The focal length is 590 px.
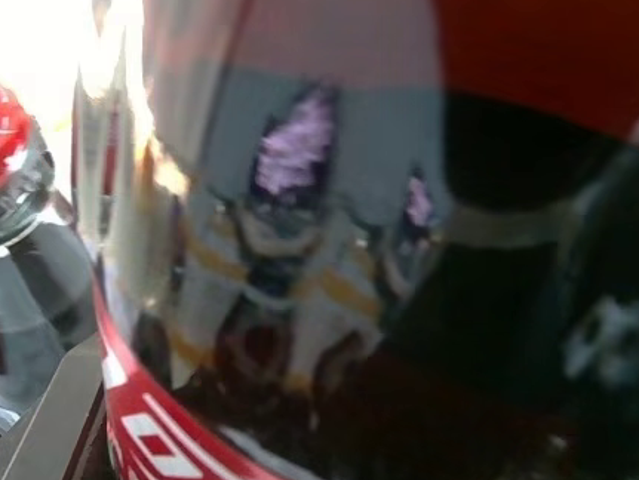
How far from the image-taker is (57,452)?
6.0cm

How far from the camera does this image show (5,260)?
0.367ft

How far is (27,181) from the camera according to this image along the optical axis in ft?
0.334

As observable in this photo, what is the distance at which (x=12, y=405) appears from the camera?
144mm

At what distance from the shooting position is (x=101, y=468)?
2.44 inches

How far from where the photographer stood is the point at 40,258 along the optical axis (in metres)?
0.119

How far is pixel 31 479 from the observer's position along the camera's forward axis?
0.057 meters
